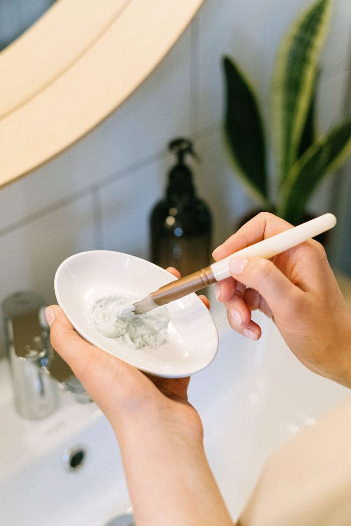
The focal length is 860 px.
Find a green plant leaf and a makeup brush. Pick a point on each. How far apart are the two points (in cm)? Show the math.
Green plant leaf: pixel (244, 133), depth ≈ 94.8 cm
Makeup brush: pixel (223, 264), depth ≈ 62.4 cm
Gap in the image plane ≈ 14.9 cm
Depth gap = 94.8 − 62.4 = 32.4 cm
Straight-line distance = √(gap in the image plane² + depth gap²) = √(14.9² + 32.4²) = 35.7 cm
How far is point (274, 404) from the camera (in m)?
0.903
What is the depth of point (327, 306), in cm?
65.9
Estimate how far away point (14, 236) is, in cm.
80.5
